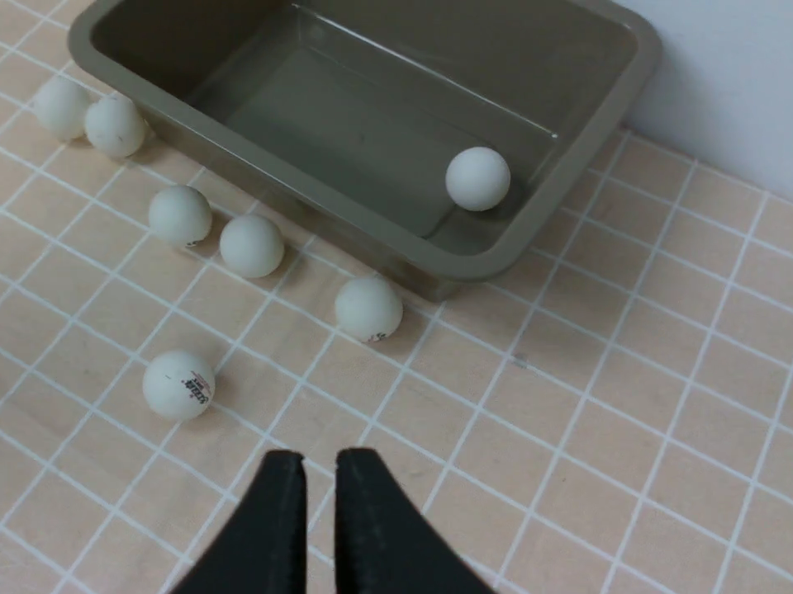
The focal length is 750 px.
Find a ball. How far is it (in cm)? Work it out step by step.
Pixel: (477, 170)
Endpoints: (445, 179), (510, 179)
Size in the image = 510 − 445 = 65 px
True size ≈ 4.0 cm
Distance from the camera = focal length × true size / size in the image = 750 × 4.0 / 65 = 46.2 cm
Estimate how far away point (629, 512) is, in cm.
40.2
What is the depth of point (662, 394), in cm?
43.4
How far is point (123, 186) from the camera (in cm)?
51.6
